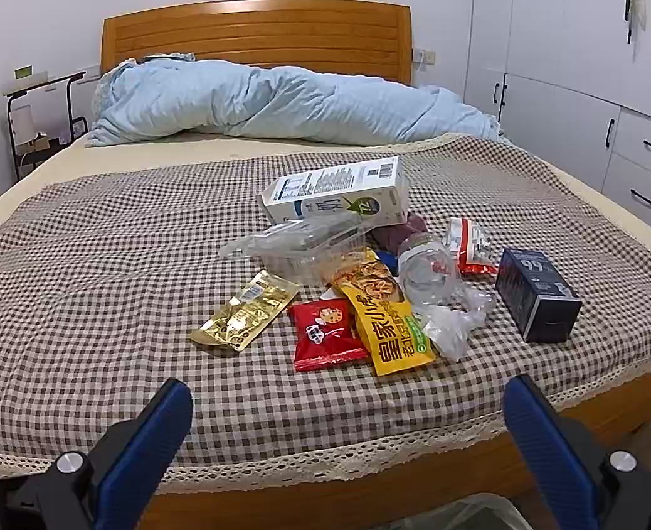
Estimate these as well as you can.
[INFO] the surface at 451,27 or the surface at 581,333 nearer camera: The surface at 581,333
[INFO] nearer item, the surface at 445,73 vs the surface at 211,154: The surface at 211,154
[INFO] the surface at 363,424 depth estimate: 13.5 inches
[INFO] the surface at 350,280 vs the surface at 516,234 farther: The surface at 516,234
[INFO] the surface at 211,154 / the surface at 445,73 distance: 70.4 inches
[INFO] estimated 3D distance, the surface at 581,333 to the surface at 451,27: 91.0 inches
[INFO] distance between the surface at 516,234 and the surface at 363,424: 20.2 inches
